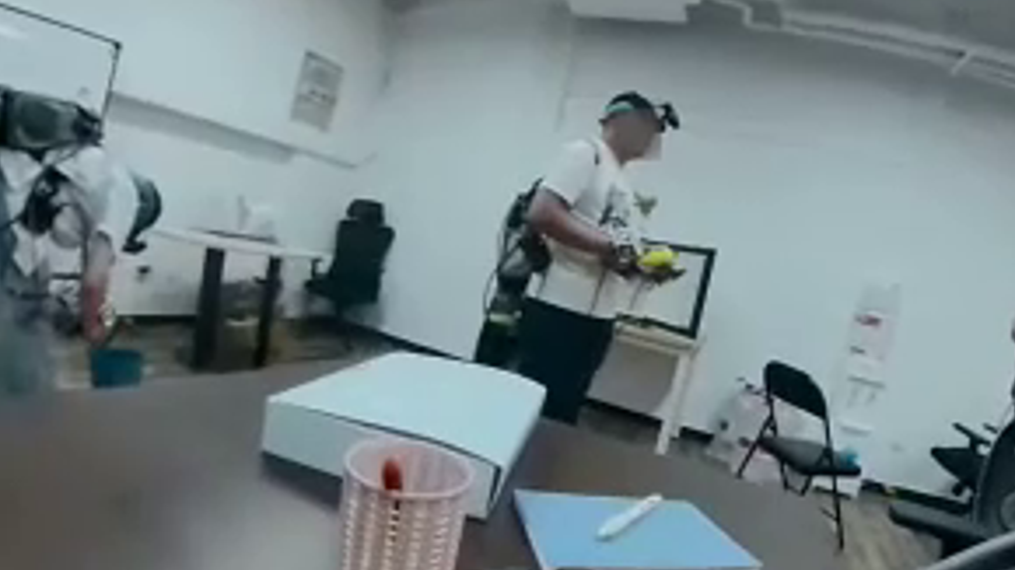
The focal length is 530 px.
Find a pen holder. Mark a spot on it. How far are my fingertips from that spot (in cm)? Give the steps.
Where the fingertips would meet: at (580, 557), depth ~ 11.0 cm
Pen holder: at (404, 522), depth ~ 29.7 cm
Ahead = object depth - fingertip depth = 29.7 - 11.0 = 18.7 cm
Right of the fingertips ~ -9.1 cm
Down from the fingertips ~ 7.1 cm
Distance = sqrt(ahead**2 + right**2 + down**2) = sqrt(18.7**2 + (-9.1)**2 + 7.1**2) = 22.0 cm
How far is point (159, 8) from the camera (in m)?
2.48
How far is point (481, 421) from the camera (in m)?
0.56
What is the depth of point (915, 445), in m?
2.90
